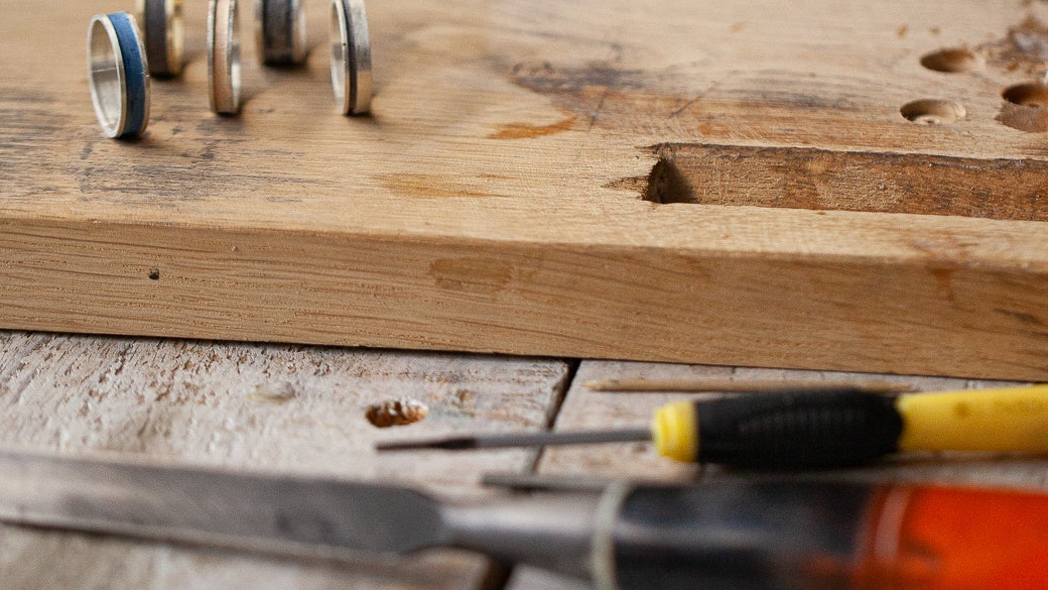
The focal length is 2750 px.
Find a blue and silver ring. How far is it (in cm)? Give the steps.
Pixel: (117, 75)
Endpoints: (111, 12), (125, 136)
Span in the image = √((125 - 111)² + (136 - 12)²) = 125 px
Actual span ≈ 2.0 cm
Distance = focal length · actual span / span in the image = 2750 · 2.0 / 125 = 44.0 cm
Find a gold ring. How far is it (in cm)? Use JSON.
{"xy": [223, 56], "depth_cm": 45.2}
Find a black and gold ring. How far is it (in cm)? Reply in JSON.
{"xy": [161, 14], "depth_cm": 46.7}
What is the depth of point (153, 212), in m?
0.438
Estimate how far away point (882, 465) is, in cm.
41.5
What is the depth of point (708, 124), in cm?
45.9
